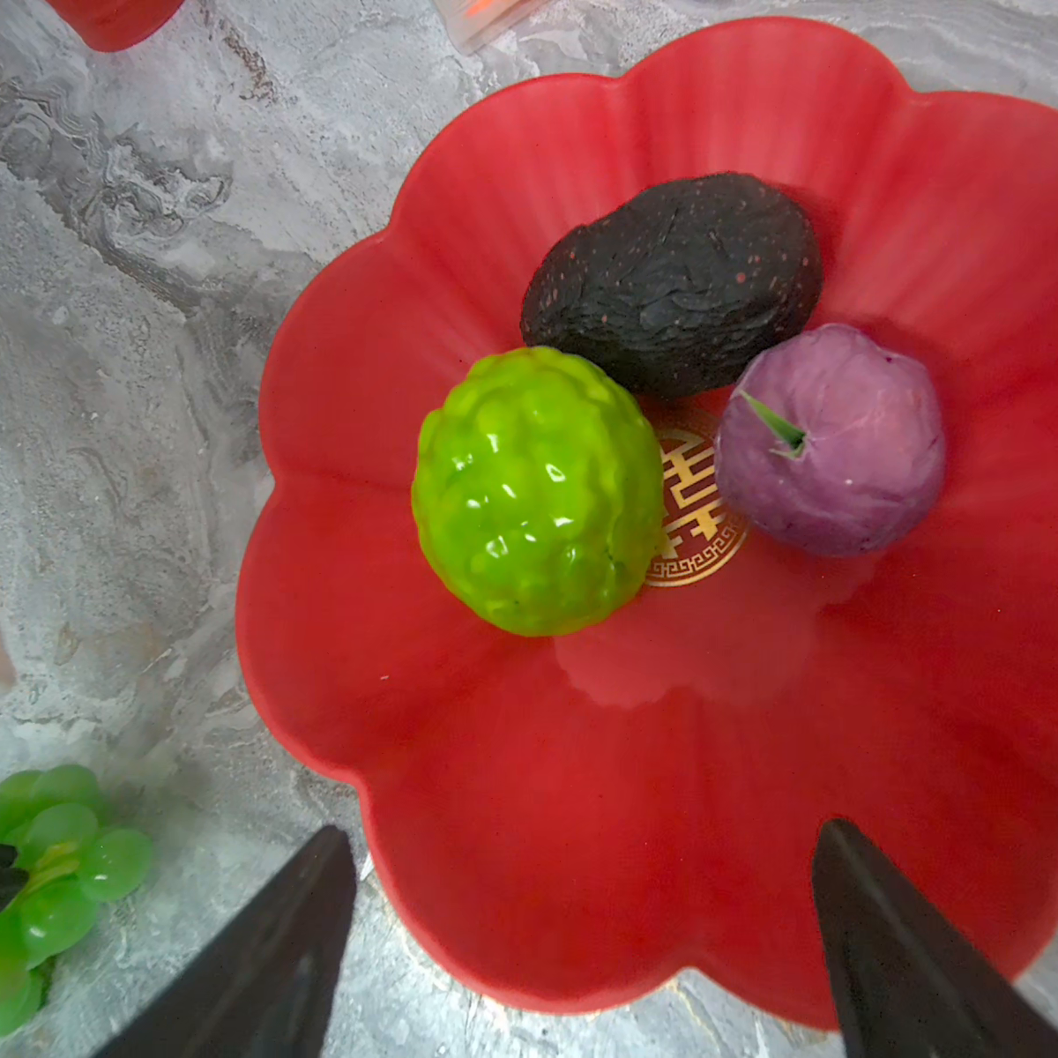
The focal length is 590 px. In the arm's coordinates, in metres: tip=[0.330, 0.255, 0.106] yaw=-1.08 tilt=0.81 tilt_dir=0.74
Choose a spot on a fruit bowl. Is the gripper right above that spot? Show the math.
Fruit bowl: pixel (687, 825)
Going straight down, the gripper lands at: (652, 810)
Offset right in the picture ~ 0.008 m
Offset up in the picture ~ -0.003 m
Picture right, in the arm's axes = (cos(yaw), sin(yaw)) = (cos(-1.08), sin(-1.08)) = (0.471, -0.882)
Picture up, in the arm's axes = (-sin(yaw), cos(yaw)) = (0.882, 0.471)
Move = offset right * picture right + offset up * picture up = 0.008 * (0.471, -0.882) + (-0.003) * (0.882, 0.471) = (0.001, -0.008) m
Goal = tip + move = (0.330, 0.255) + (0.001, -0.008) = (0.331, 0.247) m
Length of the move = sqrt(0.001**2 + (-0.008)**2) = 0.008 m
Lined up (within 0.02 m)? 0.008 < 0.02, so yes
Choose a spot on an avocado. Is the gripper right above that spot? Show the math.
Avocado: pixel (675, 274)
Going straight down, the gripper lands at: (652, 810)
Offset right in the picture ~ 0.015 m
Offset up in the picture ~ 0.132 m
Picture right, in the arm's axes = (cos(yaw), sin(yaw)) = (cos(-1.08), sin(-1.08)) = (0.471, -0.882)
Picture up, in the arm's axes = (-sin(yaw), cos(yaw)) = (0.882, 0.471)
Move = offset right * picture right + offset up * picture up = 0.015 * (0.471, -0.882) + 0.132 * (0.882, 0.471) = (0.123, 0.049) m
Goal = tip + move = (0.330, 0.255) + (0.123, 0.049) = (0.453, 0.304) m
Length of the move = sqrt(0.123**2 + 0.049**2) = 0.132 m
Lined up (within 0.02 m)? 0.132 >= 0.02, so no
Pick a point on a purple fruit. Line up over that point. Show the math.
Purple fruit: pixel (836, 440)
Going straight down, the gripper lands at: (652, 810)
Offset right in the picture ~ 0.051 m
Offset up in the picture ~ 0.080 m
Picture right, in the arm's axes = (cos(yaw), sin(yaw)) = (cos(-1.08), sin(-1.08)) = (0.471, -0.882)
Picture up, in the arm's axes = (-sin(yaw), cos(yaw)) = (0.882, 0.471)
Move = offset right * picture right + offset up * picture up = 0.051 * (0.471, -0.882) + 0.080 * (0.882, 0.471) = (0.095, -0.007) m
Goal = tip + move = (0.330, 0.255) + (0.095, -0.007) = (0.425, 0.248) m
Length of the move = sqrt(0.095**2 + (-0.007)**2) = 0.095 m
Lined up to begin with (within 0.02 m)? 0.095 >= 0.02, so no
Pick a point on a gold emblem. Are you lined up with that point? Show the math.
Gold emblem: pixel (692, 513)
Going straight down, the gripper lands at: (652, 810)
Offset right in the picture ~ 0.012 m
Offset up in the picture ~ 0.083 m
Picture right, in the arm's axes = (cos(yaw), sin(yaw)) = (cos(-1.08), sin(-1.08)) = (0.471, -0.882)
Picture up, in the arm's axes = (-sin(yaw), cos(yaw)) = (0.882, 0.471)
Move = offset right * picture right + offset up * picture up = 0.012 * (0.471, -0.882) + 0.083 * (0.882, 0.471) = (0.079, 0.029) m
Goal = tip + move = (0.330, 0.255) + (0.079, 0.029) = (0.409, 0.284) m
Length of the move = sqrt(0.079**2 + 0.029**2) = 0.084 m
Lined up (within 0.02 m)? 0.084 >= 0.02, so no
